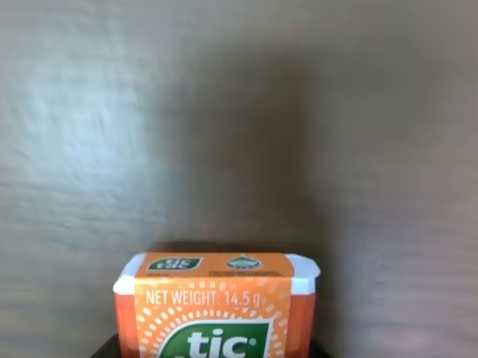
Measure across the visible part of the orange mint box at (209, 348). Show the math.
Real size ≈ 3.5 cm
Edge pixels: (122, 348), (308, 348)
Size in pixels = 308 − 122 = 186 px
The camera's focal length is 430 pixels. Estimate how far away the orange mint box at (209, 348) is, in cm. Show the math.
Depth = focal length × real size ÷ size in pixels = 430 × 3.5 ÷ 186 = 8.1 cm
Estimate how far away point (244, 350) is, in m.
0.079
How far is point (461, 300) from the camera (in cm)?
11.4
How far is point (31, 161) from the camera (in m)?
0.108
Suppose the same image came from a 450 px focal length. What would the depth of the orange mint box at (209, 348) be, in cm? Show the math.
Depth = focal length × real size ÷ size in pixels = 450 × 3.5 ÷ 186 = 8.5 cm
